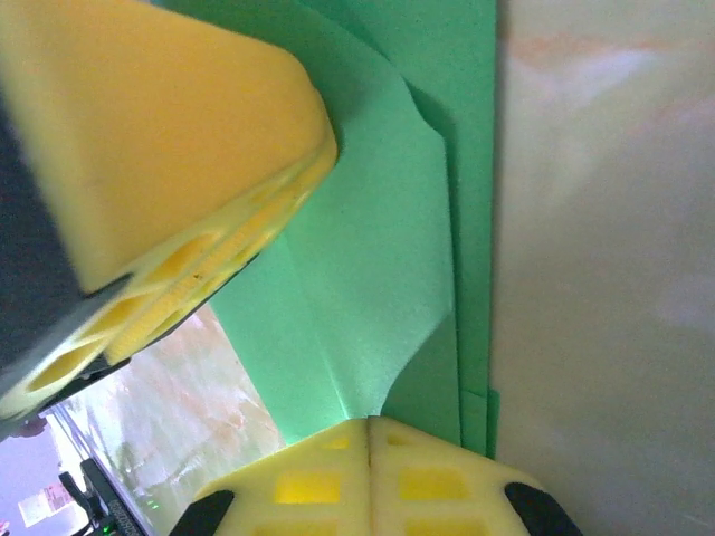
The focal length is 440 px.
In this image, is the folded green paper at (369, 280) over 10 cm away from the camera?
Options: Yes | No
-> No
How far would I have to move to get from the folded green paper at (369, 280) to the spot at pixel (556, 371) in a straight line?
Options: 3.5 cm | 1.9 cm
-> 3.5 cm
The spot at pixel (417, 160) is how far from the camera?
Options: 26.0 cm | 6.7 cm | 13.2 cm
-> 6.7 cm
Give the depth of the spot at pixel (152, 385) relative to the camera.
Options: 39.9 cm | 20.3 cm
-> 20.3 cm
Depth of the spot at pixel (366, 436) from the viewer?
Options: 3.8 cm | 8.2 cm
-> 8.2 cm
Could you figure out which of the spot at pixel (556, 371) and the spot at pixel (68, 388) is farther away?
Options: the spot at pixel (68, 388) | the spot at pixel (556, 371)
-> the spot at pixel (68, 388)
